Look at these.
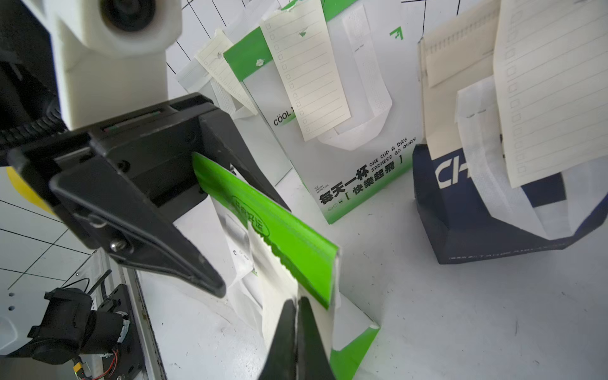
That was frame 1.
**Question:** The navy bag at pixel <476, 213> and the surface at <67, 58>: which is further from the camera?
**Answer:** navy bag at pixel <476, 213>

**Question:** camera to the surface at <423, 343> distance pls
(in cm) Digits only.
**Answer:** 24.7

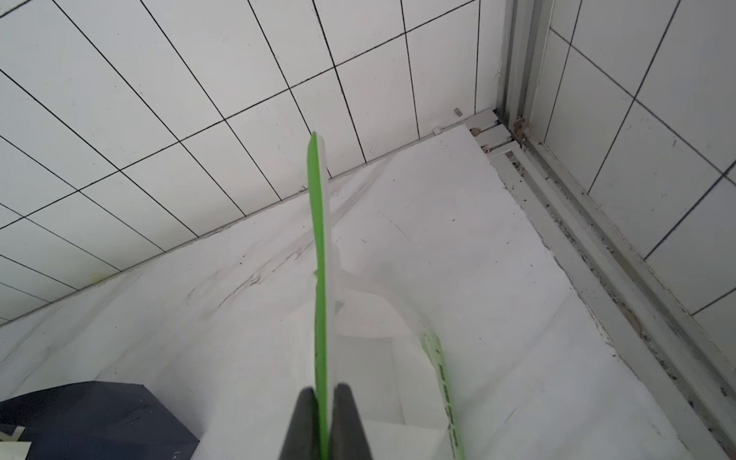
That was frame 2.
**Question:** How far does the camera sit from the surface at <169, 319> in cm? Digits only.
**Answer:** 42.2

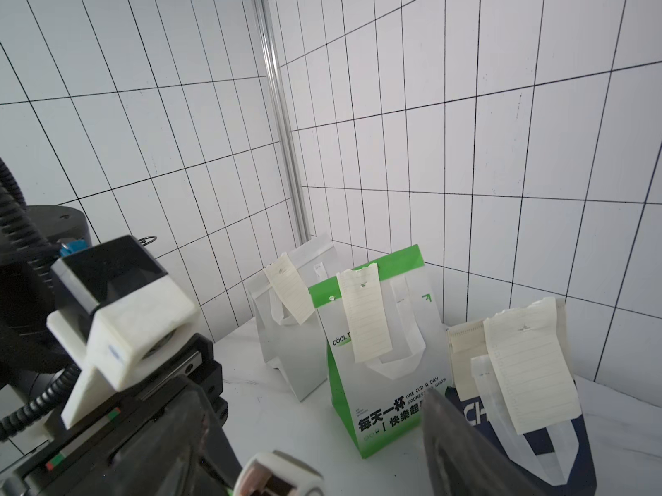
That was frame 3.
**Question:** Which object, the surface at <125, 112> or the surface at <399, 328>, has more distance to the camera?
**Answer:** surface at <125, 112>

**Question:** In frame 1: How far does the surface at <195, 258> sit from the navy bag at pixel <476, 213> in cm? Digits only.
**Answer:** 22.5

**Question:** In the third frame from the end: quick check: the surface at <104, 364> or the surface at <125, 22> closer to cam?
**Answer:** surface at <125, 22>

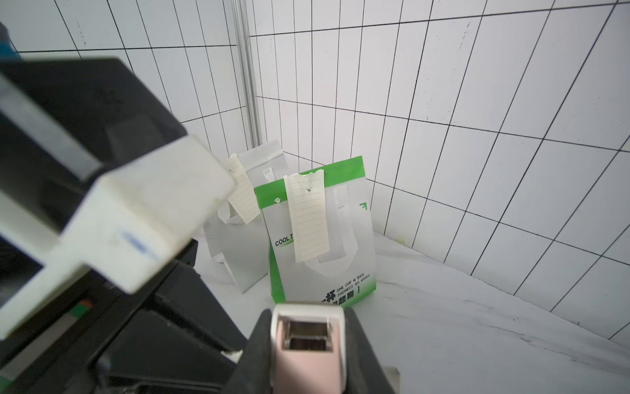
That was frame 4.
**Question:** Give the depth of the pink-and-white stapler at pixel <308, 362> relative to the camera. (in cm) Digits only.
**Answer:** 6.8

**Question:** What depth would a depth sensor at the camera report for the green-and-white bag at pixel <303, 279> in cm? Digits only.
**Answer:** 36.3

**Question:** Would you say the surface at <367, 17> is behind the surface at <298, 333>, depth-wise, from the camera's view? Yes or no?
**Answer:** yes

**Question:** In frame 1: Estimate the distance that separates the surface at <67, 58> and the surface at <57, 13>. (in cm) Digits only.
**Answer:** 1.9

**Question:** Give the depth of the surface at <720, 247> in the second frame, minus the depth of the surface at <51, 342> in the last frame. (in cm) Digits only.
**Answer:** 21.1

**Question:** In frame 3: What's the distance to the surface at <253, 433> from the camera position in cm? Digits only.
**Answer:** 50.7

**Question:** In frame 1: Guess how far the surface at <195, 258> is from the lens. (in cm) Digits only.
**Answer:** 9.9

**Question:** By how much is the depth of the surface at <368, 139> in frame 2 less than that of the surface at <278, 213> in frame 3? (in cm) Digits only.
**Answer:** 45.0

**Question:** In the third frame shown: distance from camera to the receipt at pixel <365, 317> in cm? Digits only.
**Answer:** 43.9

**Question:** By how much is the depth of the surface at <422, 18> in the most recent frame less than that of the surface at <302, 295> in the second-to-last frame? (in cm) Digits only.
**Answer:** 18.4

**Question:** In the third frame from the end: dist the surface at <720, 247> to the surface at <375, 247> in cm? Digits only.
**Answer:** 27.3

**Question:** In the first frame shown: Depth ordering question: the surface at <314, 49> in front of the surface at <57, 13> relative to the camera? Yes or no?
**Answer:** no

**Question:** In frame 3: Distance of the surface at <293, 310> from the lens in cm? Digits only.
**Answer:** 55.5

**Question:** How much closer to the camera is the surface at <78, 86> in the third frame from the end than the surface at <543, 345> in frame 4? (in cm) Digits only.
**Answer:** 10.5

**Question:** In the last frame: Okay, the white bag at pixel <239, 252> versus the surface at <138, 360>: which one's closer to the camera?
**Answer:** surface at <138, 360>

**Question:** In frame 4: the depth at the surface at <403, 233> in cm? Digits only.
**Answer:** 59.2

